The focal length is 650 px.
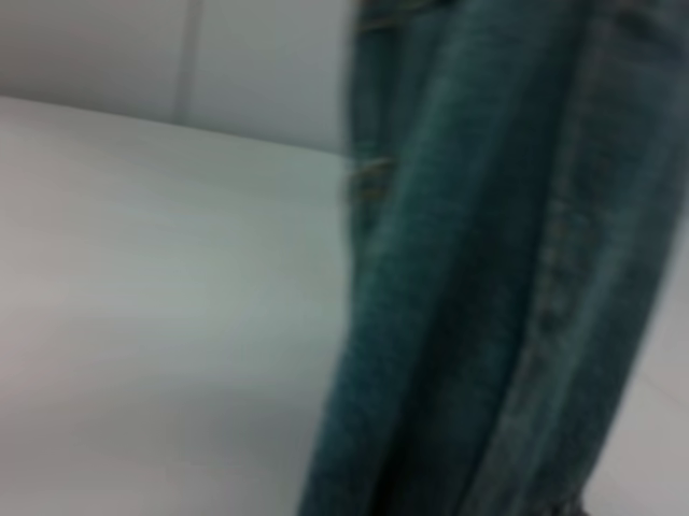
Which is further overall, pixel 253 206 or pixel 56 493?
pixel 253 206

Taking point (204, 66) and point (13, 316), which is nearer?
point (13, 316)

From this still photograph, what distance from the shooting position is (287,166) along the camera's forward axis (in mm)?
690

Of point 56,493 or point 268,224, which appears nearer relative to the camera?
point 56,493

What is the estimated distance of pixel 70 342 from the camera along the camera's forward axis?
0.303m

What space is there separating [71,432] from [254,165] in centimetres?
43.6

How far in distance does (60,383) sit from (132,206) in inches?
8.45

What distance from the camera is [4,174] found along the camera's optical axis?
45.2 centimetres

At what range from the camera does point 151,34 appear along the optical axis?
0.620 meters

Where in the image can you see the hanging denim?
[486,280]

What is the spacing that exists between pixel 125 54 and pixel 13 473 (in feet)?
1.591

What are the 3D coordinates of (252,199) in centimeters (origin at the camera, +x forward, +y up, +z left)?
(56.0, 5.2, 8.5)

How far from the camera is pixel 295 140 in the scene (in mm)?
751

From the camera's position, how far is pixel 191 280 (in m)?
0.393

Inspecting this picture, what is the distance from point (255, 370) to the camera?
326 millimetres

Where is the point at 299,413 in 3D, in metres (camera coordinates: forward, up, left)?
(0.305, -0.072, 0.024)

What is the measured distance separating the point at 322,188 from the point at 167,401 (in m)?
0.397

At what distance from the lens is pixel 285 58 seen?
0.690 meters
